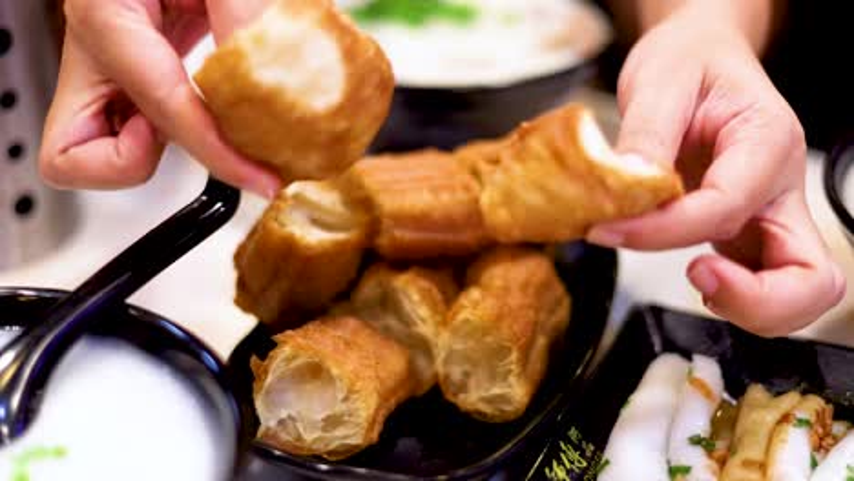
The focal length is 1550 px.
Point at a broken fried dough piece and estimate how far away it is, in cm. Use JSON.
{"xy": [566, 181], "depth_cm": 59.9}
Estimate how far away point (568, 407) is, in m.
0.640
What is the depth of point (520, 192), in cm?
62.3
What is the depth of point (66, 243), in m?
0.796
